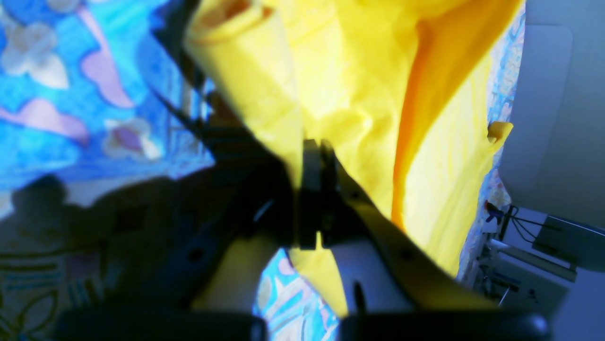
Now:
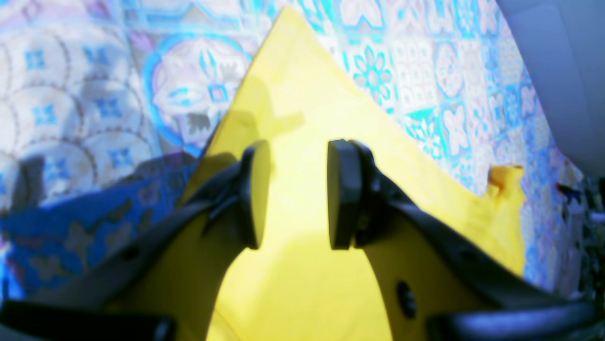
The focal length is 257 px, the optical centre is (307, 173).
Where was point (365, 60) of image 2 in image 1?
out of view
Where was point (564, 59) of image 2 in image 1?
[549, 90]
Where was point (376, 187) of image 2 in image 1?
on the gripper
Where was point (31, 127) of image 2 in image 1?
out of view
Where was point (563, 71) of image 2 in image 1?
[542, 102]
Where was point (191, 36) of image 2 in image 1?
out of view
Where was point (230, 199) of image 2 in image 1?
on the gripper
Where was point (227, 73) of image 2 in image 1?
out of view
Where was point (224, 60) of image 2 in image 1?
out of view
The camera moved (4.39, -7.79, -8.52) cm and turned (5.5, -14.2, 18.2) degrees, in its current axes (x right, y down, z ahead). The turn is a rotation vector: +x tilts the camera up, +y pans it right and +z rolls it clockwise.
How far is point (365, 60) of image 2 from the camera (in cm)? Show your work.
Match in image 1: out of view, so can't triangulate
Depth by eye ≈ 28.2 cm
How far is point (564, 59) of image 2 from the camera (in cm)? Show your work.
Match in image 1: (549, 90)
Lens distortion: small
Without the rotation = (549, 90) rotated by (-5.5, 14.2, -18.2) degrees = (639, -6)
Shift in x = 639 − 564 = 75 px
Pixels from centre = 639 − 307 = 332 px
Depth = (focal length × move right − pixels from centre × move ahead) ÷ shift = (257 × 4.39 − 332 × (-8.52)) ÷ 75 = (1128.23 − (-2828.64)) ÷ 75 = 3956.87 ÷ 75 = 52.8 cm
